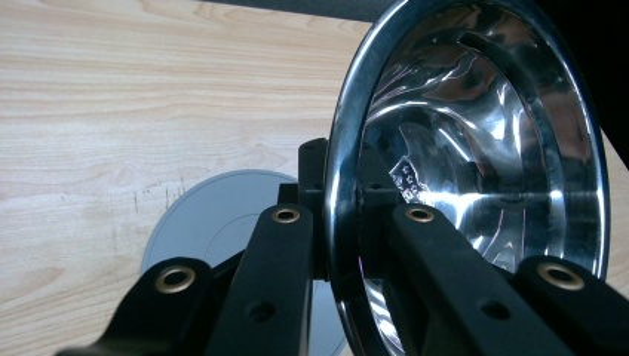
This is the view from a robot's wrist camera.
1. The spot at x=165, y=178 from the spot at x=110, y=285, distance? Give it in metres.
0.080
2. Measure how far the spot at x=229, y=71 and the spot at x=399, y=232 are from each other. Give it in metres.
0.274
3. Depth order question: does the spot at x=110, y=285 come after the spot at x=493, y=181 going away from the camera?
Yes.
